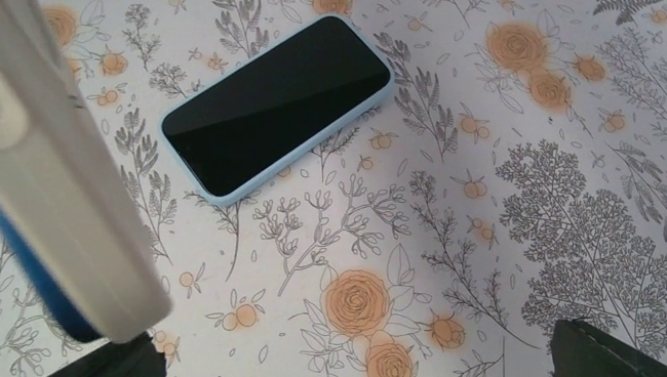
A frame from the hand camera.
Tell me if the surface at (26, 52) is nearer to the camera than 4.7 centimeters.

no

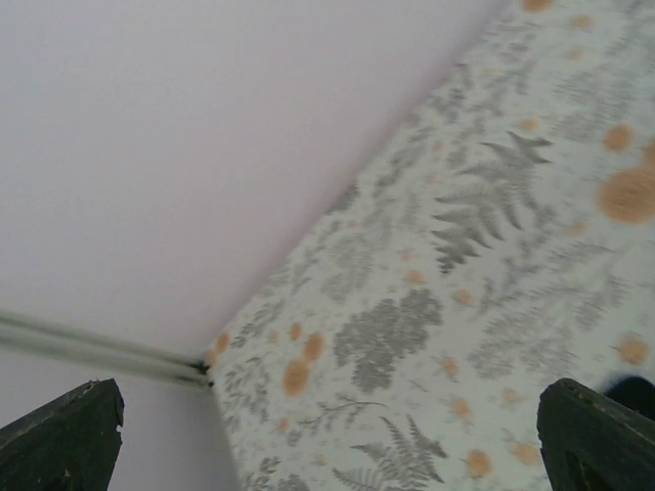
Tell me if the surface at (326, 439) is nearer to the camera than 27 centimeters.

no

